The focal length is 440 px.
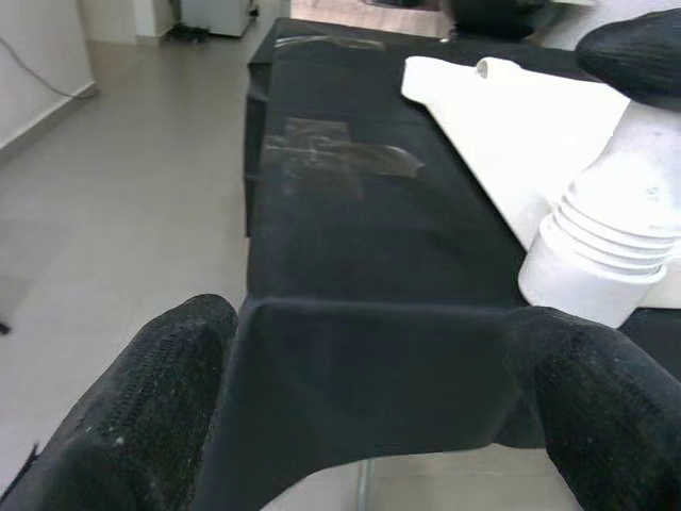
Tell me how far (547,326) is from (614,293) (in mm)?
159

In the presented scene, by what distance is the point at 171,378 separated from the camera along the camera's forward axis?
72 millimetres

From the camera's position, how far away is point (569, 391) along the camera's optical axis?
0.251 feet

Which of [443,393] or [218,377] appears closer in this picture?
[218,377]

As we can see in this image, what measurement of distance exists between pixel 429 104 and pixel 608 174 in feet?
1.037

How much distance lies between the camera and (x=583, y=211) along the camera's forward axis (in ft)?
0.696

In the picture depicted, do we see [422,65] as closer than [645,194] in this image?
No

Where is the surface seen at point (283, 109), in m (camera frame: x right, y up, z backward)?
(-0.061, 0.152, -0.457)

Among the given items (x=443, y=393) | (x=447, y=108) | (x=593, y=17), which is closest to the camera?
(x=443, y=393)

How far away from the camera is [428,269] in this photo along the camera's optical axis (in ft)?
0.869

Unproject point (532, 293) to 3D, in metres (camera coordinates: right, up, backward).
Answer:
(0.108, -0.022, -0.247)

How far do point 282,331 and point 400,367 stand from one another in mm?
73

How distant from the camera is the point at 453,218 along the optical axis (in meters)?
0.318

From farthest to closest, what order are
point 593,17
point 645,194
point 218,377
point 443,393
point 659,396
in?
point 593,17
point 443,393
point 645,194
point 218,377
point 659,396

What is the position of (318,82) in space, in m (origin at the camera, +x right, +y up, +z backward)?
(-0.029, 0.217, -0.551)

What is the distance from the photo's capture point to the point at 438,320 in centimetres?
24.0

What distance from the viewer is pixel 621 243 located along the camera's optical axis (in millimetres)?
201

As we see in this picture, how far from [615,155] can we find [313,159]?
23.0cm

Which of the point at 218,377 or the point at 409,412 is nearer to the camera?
the point at 218,377

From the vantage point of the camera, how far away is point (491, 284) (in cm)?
26.0

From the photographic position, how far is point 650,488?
6.0 cm

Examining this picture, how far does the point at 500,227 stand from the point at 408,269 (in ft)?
0.319

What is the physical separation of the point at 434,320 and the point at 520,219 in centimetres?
12.1
